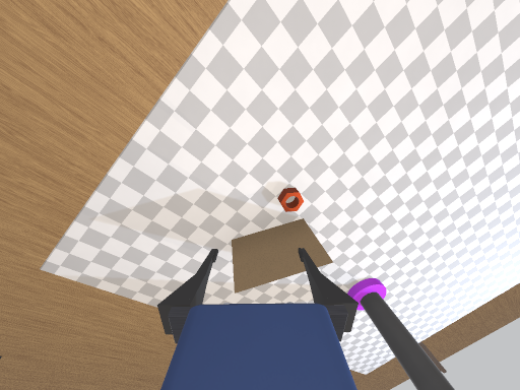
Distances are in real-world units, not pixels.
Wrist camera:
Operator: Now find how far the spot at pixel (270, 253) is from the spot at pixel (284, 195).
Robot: 9 cm.
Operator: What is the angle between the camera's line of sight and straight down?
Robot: 29°.
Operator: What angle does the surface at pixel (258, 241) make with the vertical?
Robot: 0°.
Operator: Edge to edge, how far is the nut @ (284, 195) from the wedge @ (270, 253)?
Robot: 3 cm.
